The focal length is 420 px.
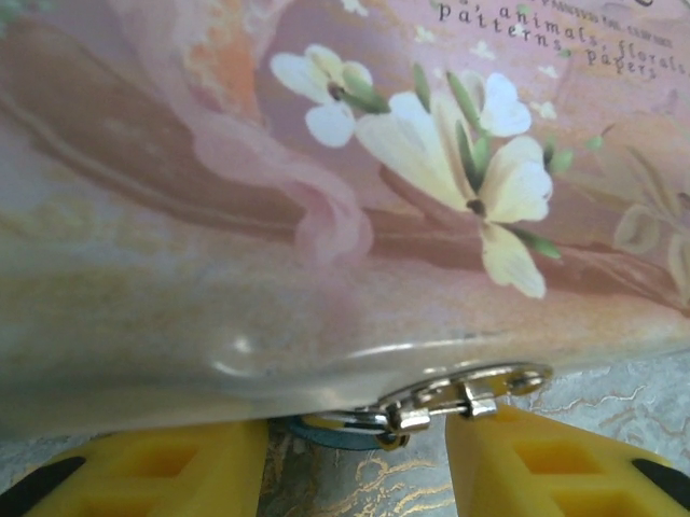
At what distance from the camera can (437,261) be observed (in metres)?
0.064

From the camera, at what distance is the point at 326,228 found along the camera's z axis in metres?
0.061

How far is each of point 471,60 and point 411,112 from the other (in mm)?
20

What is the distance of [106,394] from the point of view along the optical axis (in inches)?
2.09

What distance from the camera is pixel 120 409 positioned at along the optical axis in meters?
0.058

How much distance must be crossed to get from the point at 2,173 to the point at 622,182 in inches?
3.97

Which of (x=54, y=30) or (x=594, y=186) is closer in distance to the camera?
(x=54, y=30)

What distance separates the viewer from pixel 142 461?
0.069 metres

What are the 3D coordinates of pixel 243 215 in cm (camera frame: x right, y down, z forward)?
(-1.5, -0.6, 5.8)

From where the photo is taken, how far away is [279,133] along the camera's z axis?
64 mm

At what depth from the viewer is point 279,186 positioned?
61mm

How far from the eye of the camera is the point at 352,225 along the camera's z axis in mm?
62

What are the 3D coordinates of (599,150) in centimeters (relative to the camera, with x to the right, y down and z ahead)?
(5.0, -2.2, 8.5)

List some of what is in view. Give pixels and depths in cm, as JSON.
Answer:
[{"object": "silver hasp", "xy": [464, 393], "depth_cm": 6.7}]

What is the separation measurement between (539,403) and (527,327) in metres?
0.101

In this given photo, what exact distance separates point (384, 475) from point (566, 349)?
73mm

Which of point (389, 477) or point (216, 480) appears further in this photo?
point (389, 477)
